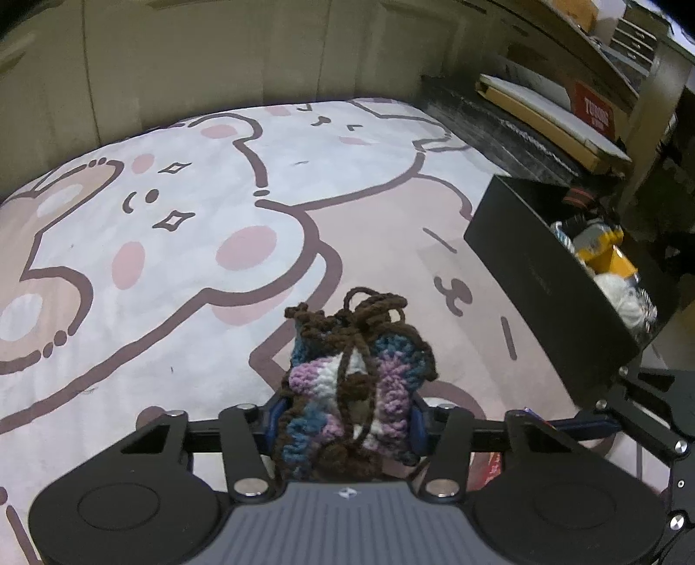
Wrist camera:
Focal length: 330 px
How far from the camera would you say pixel <568, 155> is? No need to be exact. Don't use digits.
Three hundred thirty millimetres
Pixel <93, 200> is it farther from camera than pixel <475, 375>? Return a boolean.
True
Tell me the distance between the camera and pixel <422, 87>. No need to be exact. Don't use digits.
Four hundred eighty-four millimetres
Find the distance between pixel <177, 92> and the camera. No need to be exact. Don't use digits.
Three hundred twenty-eight millimetres
